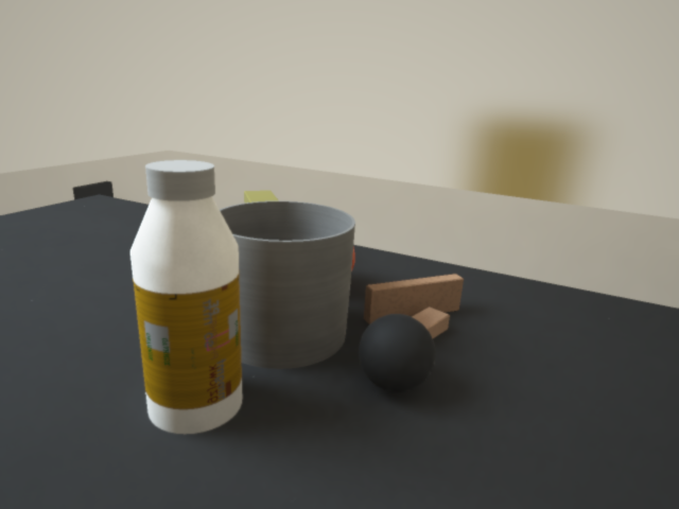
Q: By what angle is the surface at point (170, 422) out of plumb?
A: 0 deg
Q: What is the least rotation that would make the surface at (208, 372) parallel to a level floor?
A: 90 deg
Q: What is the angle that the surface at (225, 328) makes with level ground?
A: 90 deg
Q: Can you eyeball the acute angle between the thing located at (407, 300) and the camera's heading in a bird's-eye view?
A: 66 deg
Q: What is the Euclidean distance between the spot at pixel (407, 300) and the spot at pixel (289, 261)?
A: 5 in
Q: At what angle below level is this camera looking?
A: 20 deg
